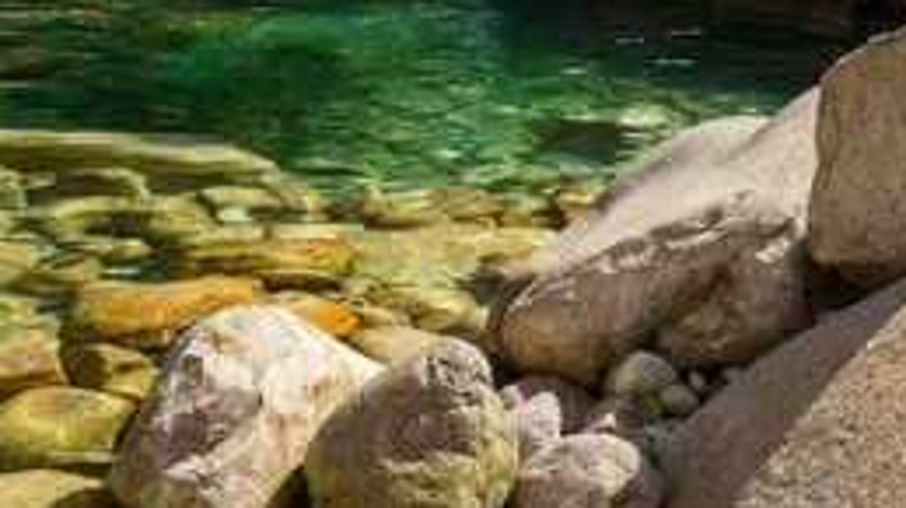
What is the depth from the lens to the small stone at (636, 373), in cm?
339.1
